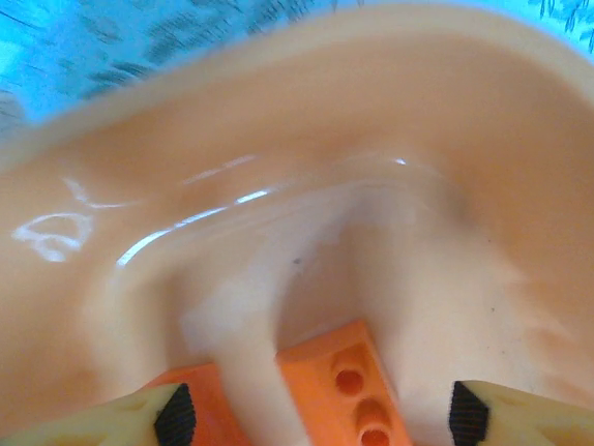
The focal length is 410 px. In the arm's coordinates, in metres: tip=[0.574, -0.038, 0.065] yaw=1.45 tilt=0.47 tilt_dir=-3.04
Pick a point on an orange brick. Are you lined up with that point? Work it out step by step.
Orange brick: pixel (346, 397)
Spot straight below the gripper: (328, 380)
Gap right in the picture: about 0.006 m
Gap up in the picture: about -0.004 m
Picture right, in the arm's axes = (cos(yaw), sin(yaw)) = (cos(1.45), sin(1.45)) = (0.121, 0.993)
Picture up, in the arm's axes = (-sin(yaw), cos(yaw)) = (-0.993, 0.121)
Move = gap right * picture right + gap up * picture up = 0.006 * (0.121, 0.993) + (-0.004) * (-0.993, 0.121) = (0.005, 0.005) m
Goal = tip + move = (0.574, -0.038) + (0.005, 0.005) = (0.579, -0.033) m
Distance to move = sqrt(0.005^2 + 0.005^2) = 0.007 m
Lined up (within 0.02 m)? 0.007 < 0.02, so yes
